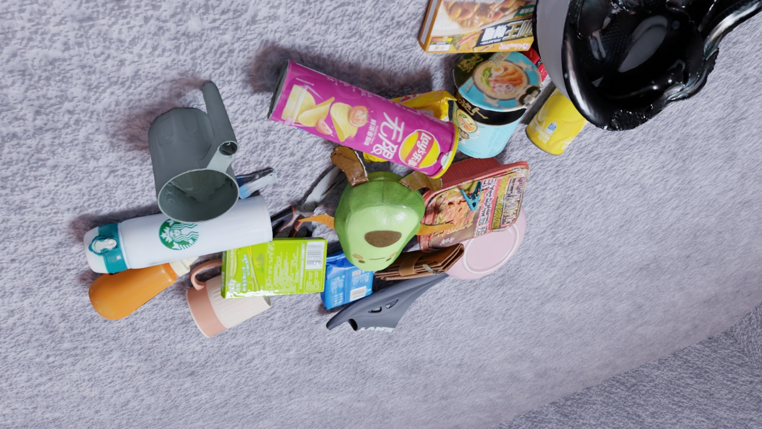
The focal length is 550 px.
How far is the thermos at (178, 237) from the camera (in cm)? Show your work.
Edge pixels: (85, 253), (269, 216)
Actual size parallel to the image plane ≈ 24.4 cm
Apparent size = √((269 − 85)² + (253 − 216)²) = 188 px
Distance from the camera = focal length × actual size ÷ apparent size = 550 × 24.4 ÷ 188 = 71.4 cm
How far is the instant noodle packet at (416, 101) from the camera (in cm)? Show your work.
Edge pixels: (363, 155), (454, 97)
Actual size parallel to the image plane ≈ 14.1 cm
Apparent size = √((454 − 363)² + (155 − 97)²) = 108 px
Distance from the camera = focal length × actual size ÷ apparent size = 550 × 14.1 ÷ 108 = 71.8 cm
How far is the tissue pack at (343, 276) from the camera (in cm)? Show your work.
Edge pixels: (340, 251), (340, 306)
Actual size parallel to the image plane ≈ 9.6 cm
Apparent size = 306 − 251 = 55 px
Distance from the camera = focal length × actual size ÷ apparent size = 550 × 9.6 ÷ 55 = 96.0 cm
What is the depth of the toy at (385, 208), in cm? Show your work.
Edge pixels: (344, 173), (452, 225)
Actual size parallel to the image plane ≈ 17.2 cm
Apparent size = √((452 − 344)² + (225 − 173)²) = 120 px
Distance from the camera = focal length × actual size ÷ apparent size = 550 × 17.2 ÷ 120 = 78.8 cm
